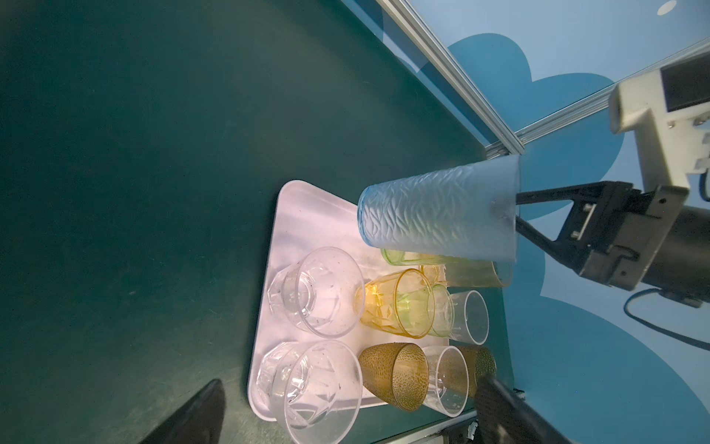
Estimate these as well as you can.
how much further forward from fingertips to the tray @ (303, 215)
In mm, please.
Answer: 252 mm forward.
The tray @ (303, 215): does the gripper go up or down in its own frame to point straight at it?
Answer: Down.
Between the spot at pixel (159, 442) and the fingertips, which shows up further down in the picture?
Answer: The spot at pixel (159, 442).
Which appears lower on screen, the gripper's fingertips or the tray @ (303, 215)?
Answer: The gripper's fingertips.
